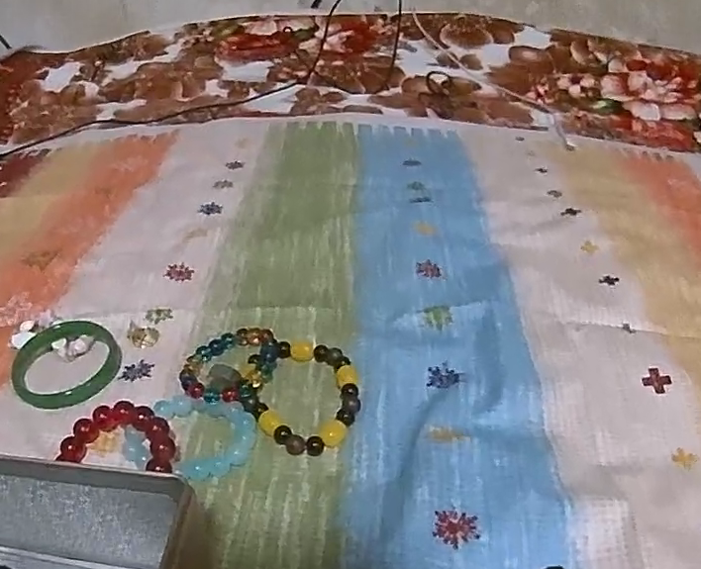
What's the difference between how far pixel (58, 55) is and how far pixel (195, 481) is from the camera?
Options: 77.5 centimeters | 38.9 centimeters | 19.5 centimeters | 9.8 centimeters
-> 77.5 centimeters
Which is further into the scene, pixel (157, 103) or pixel (273, 453)?
Options: pixel (273, 453) | pixel (157, 103)
-> pixel (157, 103)
Guess how far pixel (519, 427) is from the lens.
Options: 16.7 centimeters | 31.4 centimeters
-> 31.4 centimeters
